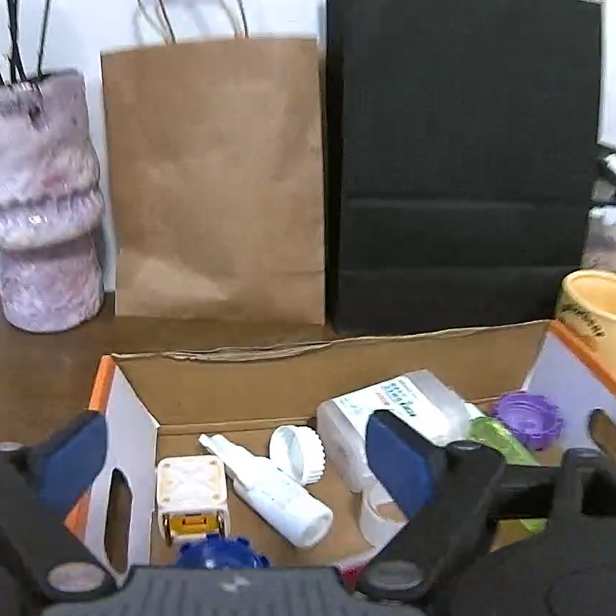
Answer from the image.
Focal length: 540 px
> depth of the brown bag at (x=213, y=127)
0.470m
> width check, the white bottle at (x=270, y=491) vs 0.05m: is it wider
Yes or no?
no
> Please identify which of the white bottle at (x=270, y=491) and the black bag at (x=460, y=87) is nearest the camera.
the white bottle
